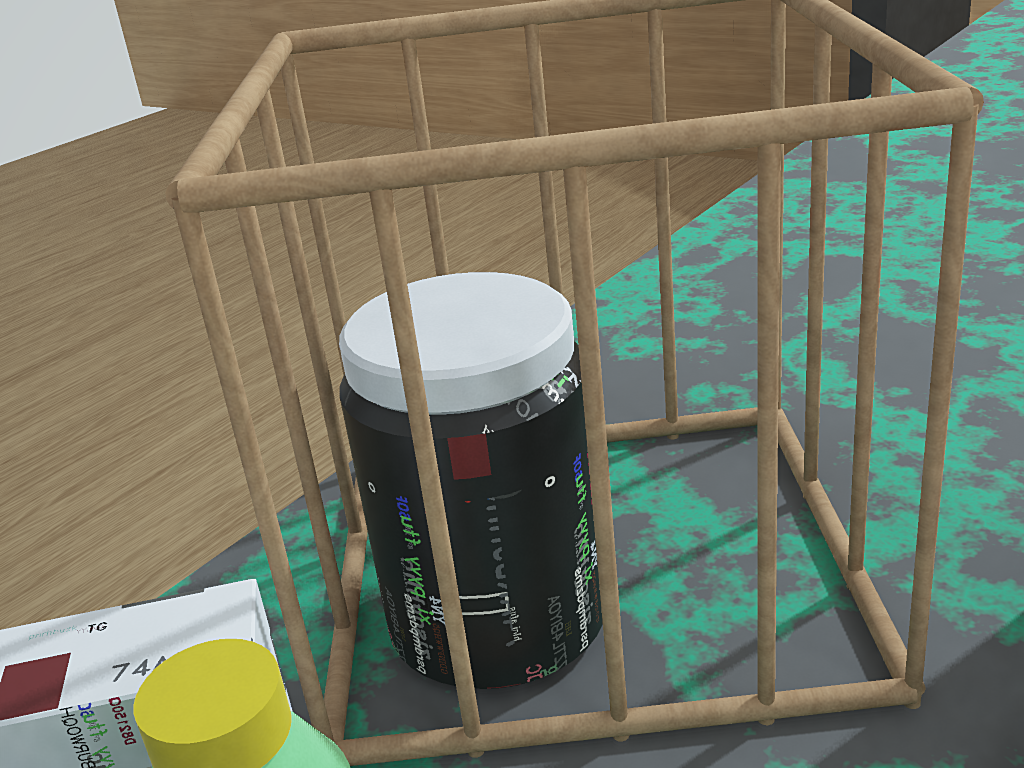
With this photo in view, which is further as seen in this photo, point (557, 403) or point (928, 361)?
point (928, 361)

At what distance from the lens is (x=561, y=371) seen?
34.4cm

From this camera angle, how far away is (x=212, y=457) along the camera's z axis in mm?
2317

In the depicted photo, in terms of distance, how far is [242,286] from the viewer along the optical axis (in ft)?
10.246

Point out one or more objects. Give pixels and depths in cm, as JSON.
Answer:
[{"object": "jar", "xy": [487, 475], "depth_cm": 33.3}]

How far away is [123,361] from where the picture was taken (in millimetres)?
2774

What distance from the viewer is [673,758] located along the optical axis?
1.140ft

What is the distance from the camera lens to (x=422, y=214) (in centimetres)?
348.6

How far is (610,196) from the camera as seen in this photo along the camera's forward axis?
3.447 m

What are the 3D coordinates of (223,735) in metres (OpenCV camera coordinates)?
(-0.057, 0.069, 0.218)

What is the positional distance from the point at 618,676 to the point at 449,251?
2892 mm

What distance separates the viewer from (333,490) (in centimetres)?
50.2

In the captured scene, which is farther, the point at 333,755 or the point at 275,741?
the point at 333,755

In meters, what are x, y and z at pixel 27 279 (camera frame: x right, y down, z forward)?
(-1.466, -0.316, 3.354)

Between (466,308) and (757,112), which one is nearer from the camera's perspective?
(757,112)

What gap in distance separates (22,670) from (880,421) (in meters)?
0.372

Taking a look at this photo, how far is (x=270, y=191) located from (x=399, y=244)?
0.033 meters

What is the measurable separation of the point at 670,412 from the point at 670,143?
25.3 centimetres
